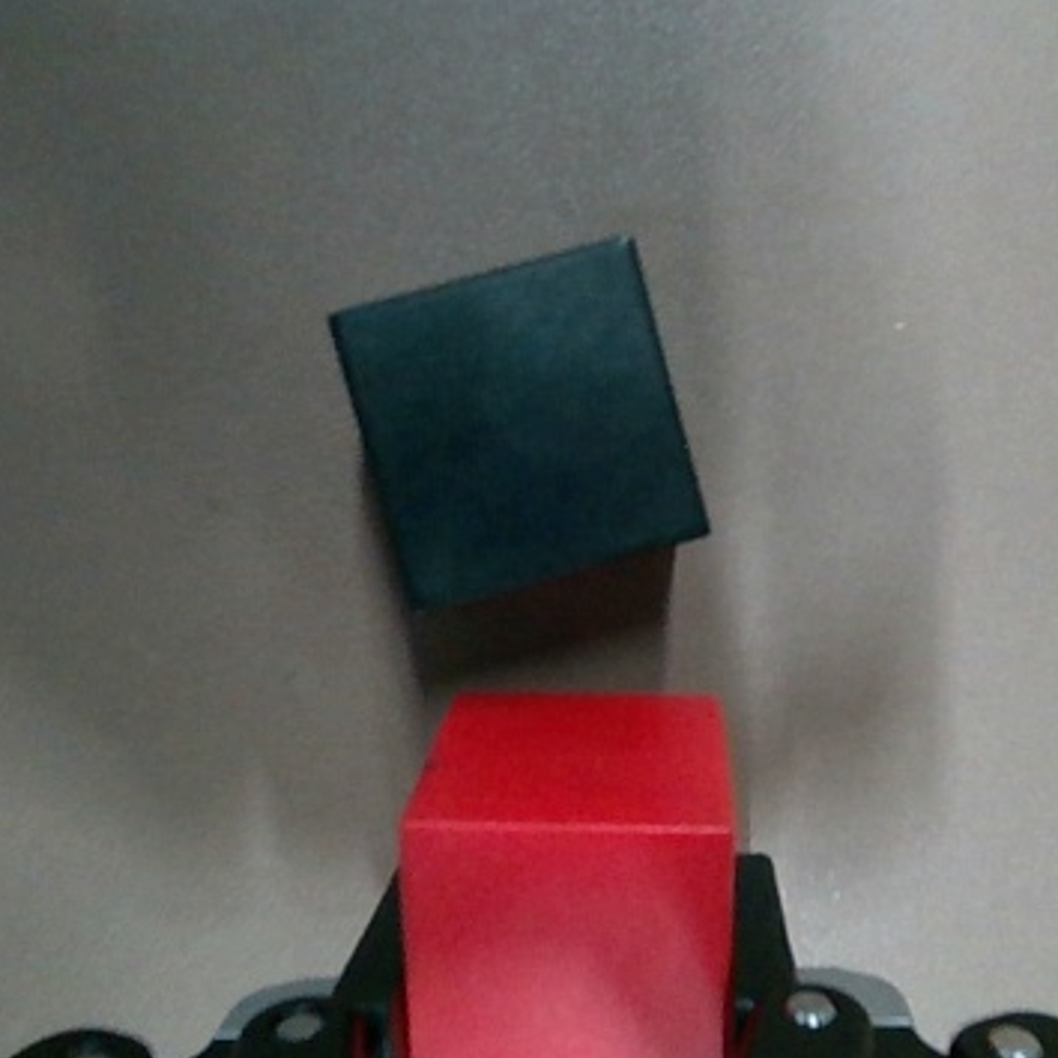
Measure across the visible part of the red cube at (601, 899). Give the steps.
True span ~ 3.5 cm
Endpoints: (401, 899), (730, 899)
Apparent span = 730 - 401 = 329 px
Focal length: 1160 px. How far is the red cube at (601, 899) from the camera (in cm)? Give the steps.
Depth = focal length * true span / apparent span = 1160 * 3.5 / 329 = 12.3 cm
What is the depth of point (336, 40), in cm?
15.6
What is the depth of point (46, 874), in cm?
15.7
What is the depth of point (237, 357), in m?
0.156
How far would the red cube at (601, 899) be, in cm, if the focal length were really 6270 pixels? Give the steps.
Depth = focal length * true span / apparent span = 6270 * 3.5 / 329 = 66.7 cm
